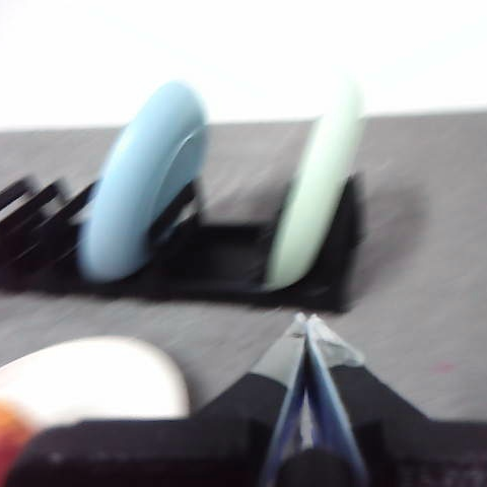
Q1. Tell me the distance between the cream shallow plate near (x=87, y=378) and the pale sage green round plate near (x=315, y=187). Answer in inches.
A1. Approx. 9.2 inches.

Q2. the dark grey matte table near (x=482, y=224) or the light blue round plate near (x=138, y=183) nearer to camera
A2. The light blue round plate.

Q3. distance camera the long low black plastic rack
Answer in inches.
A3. Approx. 19.0 inches.

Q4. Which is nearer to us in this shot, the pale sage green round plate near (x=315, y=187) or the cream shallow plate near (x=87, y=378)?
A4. The pale sage green round plate.

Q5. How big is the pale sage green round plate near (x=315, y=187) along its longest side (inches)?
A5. Approx. 6.7 inches.

